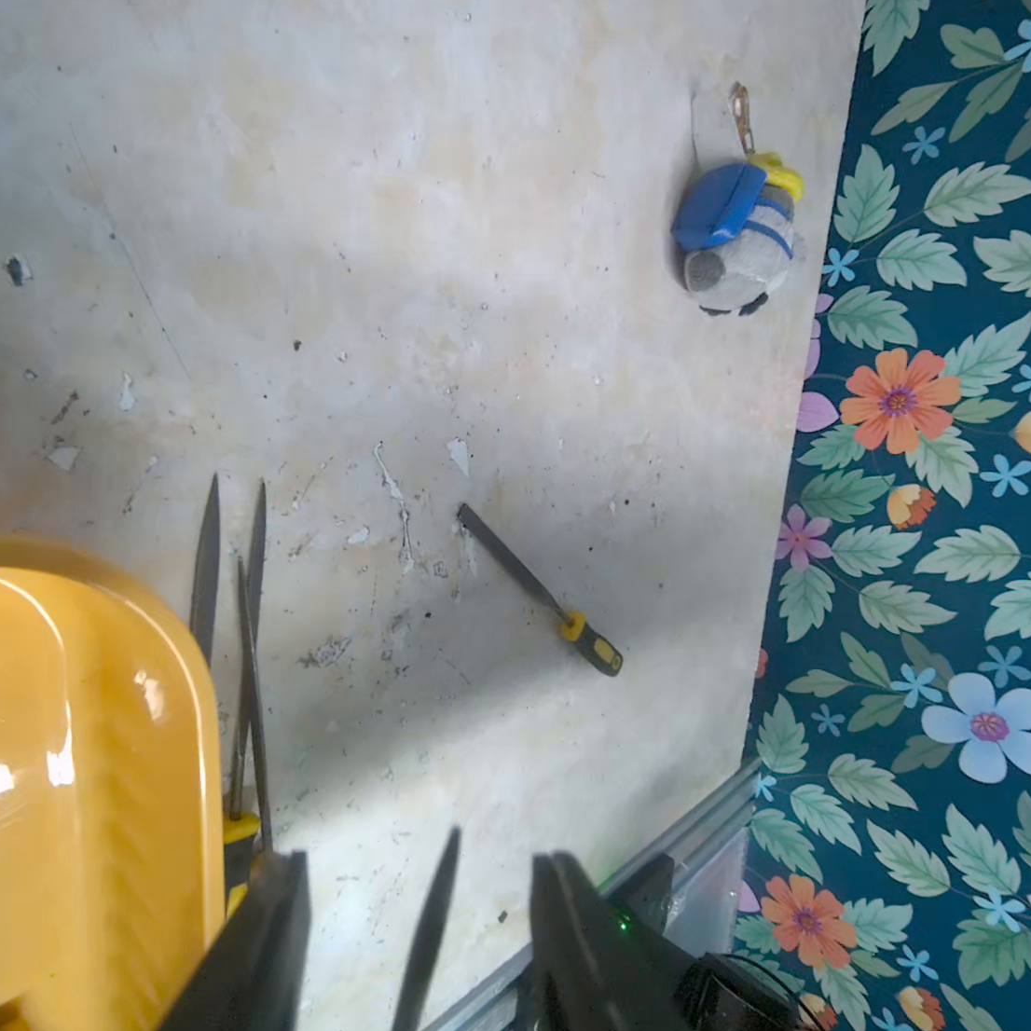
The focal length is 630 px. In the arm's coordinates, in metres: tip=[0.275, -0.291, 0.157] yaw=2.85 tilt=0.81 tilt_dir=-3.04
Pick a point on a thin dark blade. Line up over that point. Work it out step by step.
Thin dark blade: pixel (427, 927)
Going straight down, the gripper lands at: (437, 883)
Offset right in the image ≈ 0.138 m
Offset up in the image ≈ -0.188 m
Image right, in the arm's axes = (cos(yaw), sin(yaw)) = (cos(2.85), sin(2.85)) = (-0.958, 0.287)
Image up, in the arm's axes = (-sin(yaw), cos(yaw)) = (-0.287, -0.958)
Move = offset right × image right + offset up × image up = 0.138 × (-0.958, 0.287) + (-0.188) × (-0.287, -0.958) = (-0.078, 0.220) m
New position = tip + move = (0.275, -0.291) + (-0.078, 0.220) = (0.197, -0.071) m
Length of the move = √((-0.078)² + 0.220²) = 0.233 m
Already lined up (within 0.02 m)? 0.233 ≥ 0.02, so no
